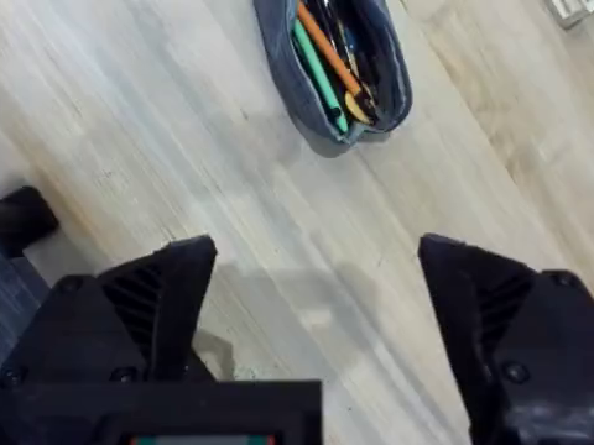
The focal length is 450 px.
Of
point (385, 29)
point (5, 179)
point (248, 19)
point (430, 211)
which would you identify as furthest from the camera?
point (430, 211)

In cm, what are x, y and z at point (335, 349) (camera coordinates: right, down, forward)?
(4.0, 13.0, 46.3)

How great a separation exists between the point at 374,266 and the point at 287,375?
0.461ft

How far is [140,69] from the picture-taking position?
1.420 ft

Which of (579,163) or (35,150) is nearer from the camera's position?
(35,150)

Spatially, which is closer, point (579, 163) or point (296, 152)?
point (296, 152)

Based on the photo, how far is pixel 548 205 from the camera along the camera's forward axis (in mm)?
502

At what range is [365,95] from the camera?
0.431m

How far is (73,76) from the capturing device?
423 mm

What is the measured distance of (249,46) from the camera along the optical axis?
0.449 m

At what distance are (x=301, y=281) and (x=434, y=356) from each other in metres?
0.167

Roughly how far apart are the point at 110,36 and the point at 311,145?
0.214 meters

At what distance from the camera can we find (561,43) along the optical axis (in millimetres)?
505

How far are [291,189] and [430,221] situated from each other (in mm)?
153

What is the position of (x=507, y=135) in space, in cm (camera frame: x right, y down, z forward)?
(23.5, -9.7, 49.4)

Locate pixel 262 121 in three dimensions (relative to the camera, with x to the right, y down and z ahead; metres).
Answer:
(-0.034, -0.101, 0.451)

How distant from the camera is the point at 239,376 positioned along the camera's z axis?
0.448 m

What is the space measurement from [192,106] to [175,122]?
0.075 feet

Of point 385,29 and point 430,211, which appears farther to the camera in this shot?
point 430,211

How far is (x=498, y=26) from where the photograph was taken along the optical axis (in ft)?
1.616

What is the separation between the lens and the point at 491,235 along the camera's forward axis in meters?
0.491

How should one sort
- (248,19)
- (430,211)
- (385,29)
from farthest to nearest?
(430,211)
(248,19)
(385,29)

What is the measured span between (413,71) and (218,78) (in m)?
0.205
